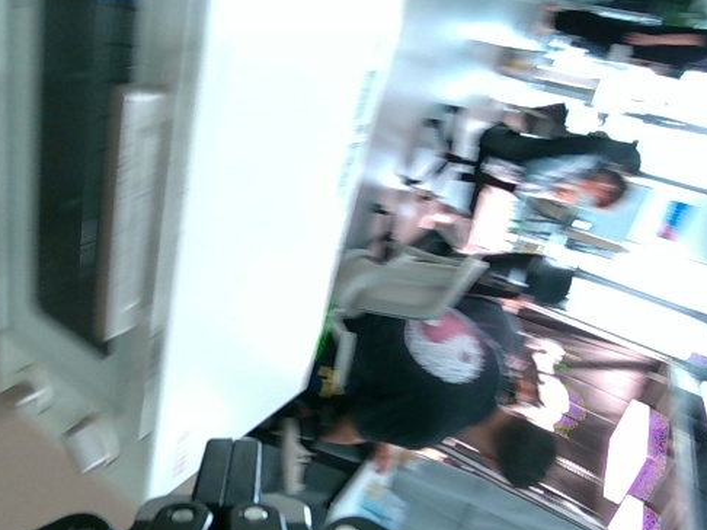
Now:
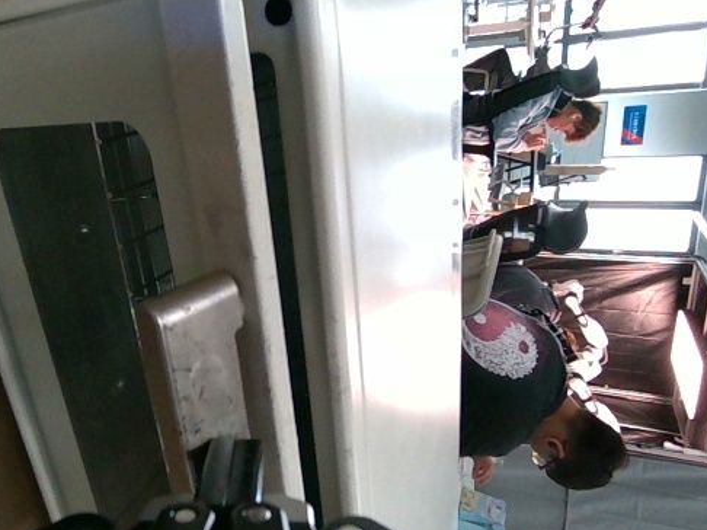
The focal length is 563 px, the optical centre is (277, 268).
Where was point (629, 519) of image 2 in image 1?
out of view
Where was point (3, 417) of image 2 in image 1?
out of view
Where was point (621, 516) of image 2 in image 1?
out of view
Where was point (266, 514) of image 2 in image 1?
on the gripper
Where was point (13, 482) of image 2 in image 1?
out of view
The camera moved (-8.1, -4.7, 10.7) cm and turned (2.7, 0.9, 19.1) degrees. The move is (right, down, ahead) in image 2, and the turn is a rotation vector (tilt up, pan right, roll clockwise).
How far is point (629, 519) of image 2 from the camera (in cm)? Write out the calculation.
Same point in image 1: out of view, so can't triangulate
Estimated depth: about 222.7 cm
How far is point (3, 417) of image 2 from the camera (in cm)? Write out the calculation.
Same point in image 1: out of view, so can't triangulate
Estimated depth: about 30.7 cm
